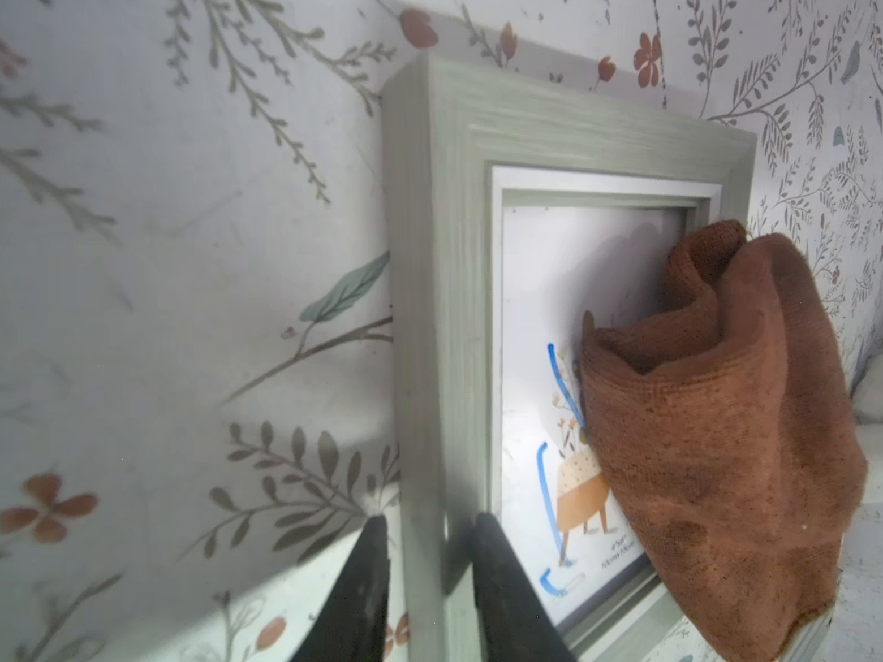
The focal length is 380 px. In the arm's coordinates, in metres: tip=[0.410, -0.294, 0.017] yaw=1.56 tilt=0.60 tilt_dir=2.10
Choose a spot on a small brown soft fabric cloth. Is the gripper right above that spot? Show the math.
Small brown soft fabric cloth: pixel (720, 420)
Where the gripper would land: (440, 533)
Offset right in the picture ≈ 0.076 m
Offset up in the picture ≈ 0.021 m
Picture right, in the arm's axes = (cos(yaw), sin(yaw)) = (cos(1.56), sin(1.56)) = (0.011, 1.000)
Picture up, in the arm's axes = (-sin(yaw), cos(yaw)) = (-1.000, 0.011)
Move = offset right × picture right + offset up × picture up = 0.076 × (0.011, 1.000) + 0.021 × (-1.000, 0.011) = (-0.020, 0.076) m
Target = tip + move = (0.410, -0.294) + (-0.020, 0.076) = (0.390, -0.218) m
Length of the move = √((-0.020)² + 0.076²) = 0.079 m
Lined up (within 0.02 m)? 0.079 ≥ 0.02, so no
